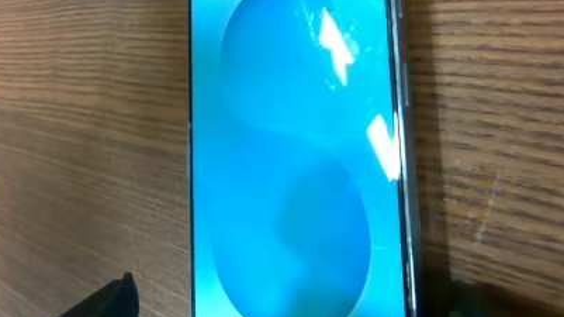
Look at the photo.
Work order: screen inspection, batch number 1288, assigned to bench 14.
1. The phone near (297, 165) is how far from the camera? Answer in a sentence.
I'd say 11.4 cm.
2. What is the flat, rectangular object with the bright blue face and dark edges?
It is a smartphone.
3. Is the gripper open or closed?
It is open.
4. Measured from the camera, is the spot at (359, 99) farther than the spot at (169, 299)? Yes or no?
no
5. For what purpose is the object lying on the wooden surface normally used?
It is normally used for making calls, sending messages and running applications.
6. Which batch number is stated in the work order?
Batch number 1288.
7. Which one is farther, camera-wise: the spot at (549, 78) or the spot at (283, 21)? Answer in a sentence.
My answer is the spot at (283, 21).
